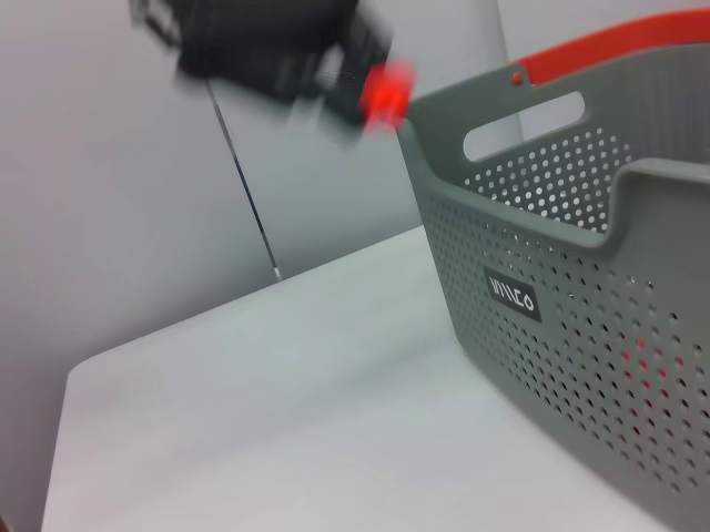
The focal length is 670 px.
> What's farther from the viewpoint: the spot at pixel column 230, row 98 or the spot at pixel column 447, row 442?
the spot at pixel column 230, row 98
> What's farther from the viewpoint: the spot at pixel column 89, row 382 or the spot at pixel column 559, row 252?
the spot at pixel column 89, row 382
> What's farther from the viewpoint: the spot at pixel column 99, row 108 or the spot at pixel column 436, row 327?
the spot at pixel column 99, row 108
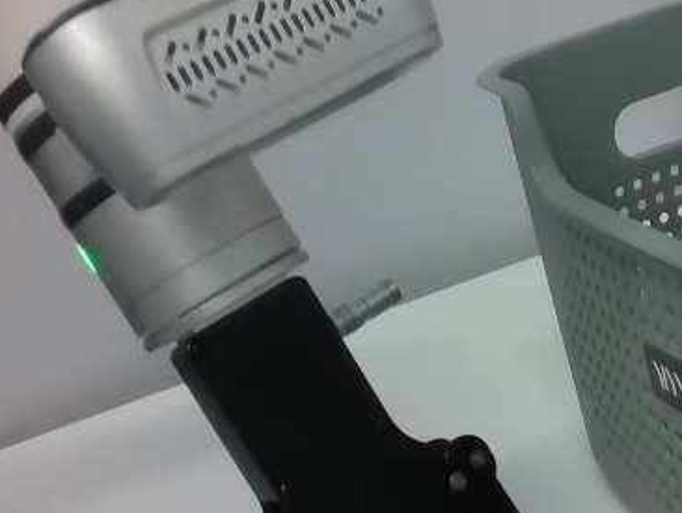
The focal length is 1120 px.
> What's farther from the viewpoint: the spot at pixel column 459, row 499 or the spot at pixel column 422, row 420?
the spot at pixel column 422, row 420
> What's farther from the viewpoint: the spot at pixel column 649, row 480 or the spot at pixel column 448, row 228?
the spot at pixel column 448, row 228
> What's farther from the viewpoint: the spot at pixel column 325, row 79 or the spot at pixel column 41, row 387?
the spot at pixel column 41, row 387
